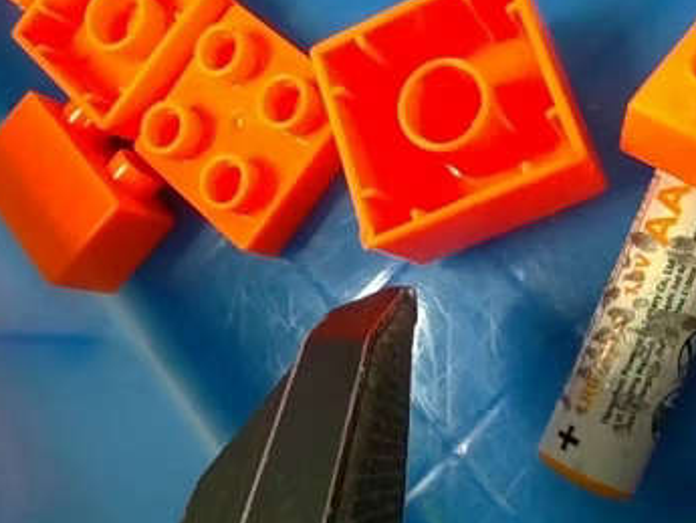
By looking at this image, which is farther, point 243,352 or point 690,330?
point 243,352

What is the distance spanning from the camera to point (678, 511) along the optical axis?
0.336 ft

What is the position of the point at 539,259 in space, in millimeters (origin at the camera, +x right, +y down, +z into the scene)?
(28, 0, 116)

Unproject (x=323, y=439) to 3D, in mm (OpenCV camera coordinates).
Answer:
(-2, 15, 70)

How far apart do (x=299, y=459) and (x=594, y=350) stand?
0.166 feet

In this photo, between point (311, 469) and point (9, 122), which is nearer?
point (311, 469)

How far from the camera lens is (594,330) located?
0.10m

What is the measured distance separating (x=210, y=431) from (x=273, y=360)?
0.051ft

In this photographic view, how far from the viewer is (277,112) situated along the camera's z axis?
0.420 ft

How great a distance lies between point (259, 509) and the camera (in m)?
0.07

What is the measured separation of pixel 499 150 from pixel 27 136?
8.3 centimetres

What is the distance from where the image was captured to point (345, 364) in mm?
77

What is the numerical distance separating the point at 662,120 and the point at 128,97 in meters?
0.09

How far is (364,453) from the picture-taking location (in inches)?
2.76

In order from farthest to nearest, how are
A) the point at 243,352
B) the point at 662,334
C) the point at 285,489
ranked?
the point at 243,352, the point at 662,334, the point at 285,489

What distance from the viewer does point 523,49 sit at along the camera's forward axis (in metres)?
0.11

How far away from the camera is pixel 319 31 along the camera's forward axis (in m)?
0.14

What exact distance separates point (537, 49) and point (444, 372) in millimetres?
50

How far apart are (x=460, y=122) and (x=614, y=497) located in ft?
0.18

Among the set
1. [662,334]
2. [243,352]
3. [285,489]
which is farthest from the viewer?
[243,352]

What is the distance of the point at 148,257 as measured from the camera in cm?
14.5

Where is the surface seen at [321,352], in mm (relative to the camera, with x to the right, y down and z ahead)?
(-2, 9, 80)

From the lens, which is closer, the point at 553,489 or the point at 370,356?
the point at 370,356
